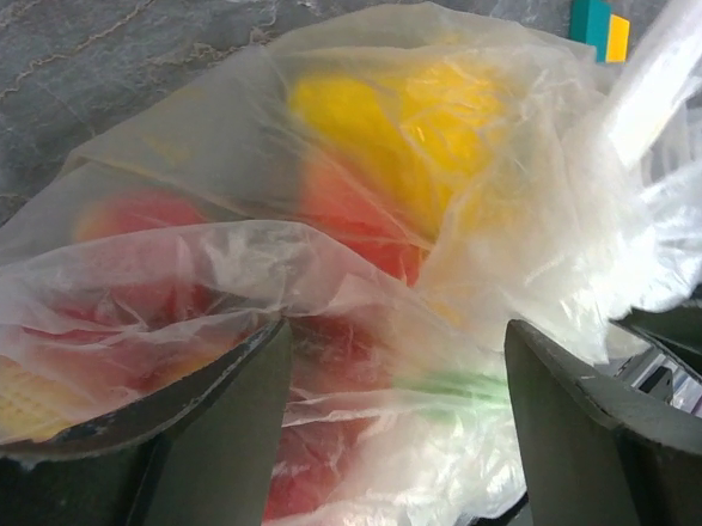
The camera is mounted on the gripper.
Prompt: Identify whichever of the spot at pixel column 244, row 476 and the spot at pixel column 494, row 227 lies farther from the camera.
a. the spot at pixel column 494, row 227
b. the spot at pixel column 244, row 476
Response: a. the spot at pixel column 494, row 227

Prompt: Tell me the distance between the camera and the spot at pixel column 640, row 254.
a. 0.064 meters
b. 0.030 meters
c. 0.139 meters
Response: c. 0.139 meters

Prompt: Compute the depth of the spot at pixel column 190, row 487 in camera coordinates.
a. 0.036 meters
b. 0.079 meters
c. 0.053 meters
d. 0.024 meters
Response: b. 0.079 meters

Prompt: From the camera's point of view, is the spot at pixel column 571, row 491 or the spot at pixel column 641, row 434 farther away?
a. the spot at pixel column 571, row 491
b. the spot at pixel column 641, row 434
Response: a. the spot at pixel column 571, row 491

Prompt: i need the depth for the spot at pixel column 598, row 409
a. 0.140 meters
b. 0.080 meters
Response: b. 0.080 meters

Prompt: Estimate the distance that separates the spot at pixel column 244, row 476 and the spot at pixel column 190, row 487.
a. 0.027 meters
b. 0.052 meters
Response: a. 0.027 meters

